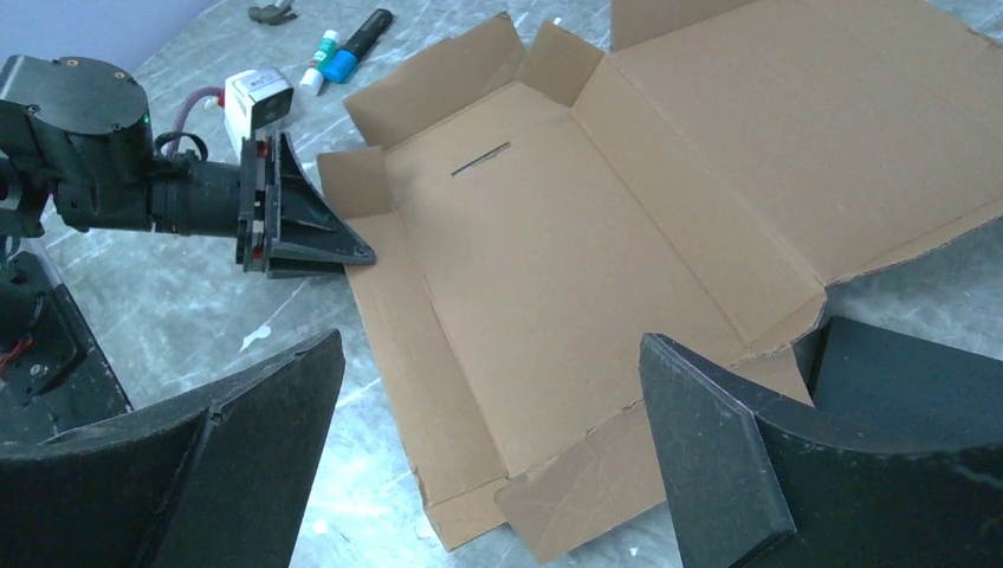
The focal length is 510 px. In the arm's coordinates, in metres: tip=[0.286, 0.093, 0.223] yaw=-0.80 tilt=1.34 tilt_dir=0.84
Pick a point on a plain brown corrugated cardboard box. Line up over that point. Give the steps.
Plain brown corrugated cardboard box: pixel (603, 198)
Where the gripper would land: (589, 453)
Error right in the image ≈ 0.024 m
Error up in the image ≈ 0.196 m
Image right, in the arm's axes = (cos(yaw), sin(yaw)) = (cos(-0.80), sin(-0.80)) = (0.697, -0.717)
Image up, in the arm's axes = (-sin(yaw), cos(yaw)) = (0.717, 0.697)
Move = error right * image right + error up * image up = 0.024 * (0.697, -0.717) + 0.196 * (0.717, 0.697) = (0.157, 0.119) m
Goal = tip + move = (0.286, 0.093) + (0.157, 0.119) = (0.443, 0.212) m
Length of the move = sqrt(0.157^2 + 0.119^2) = 0.197 m
Lined up to begin with (within 0.02 m)? 0.197 >= 0.02, so no
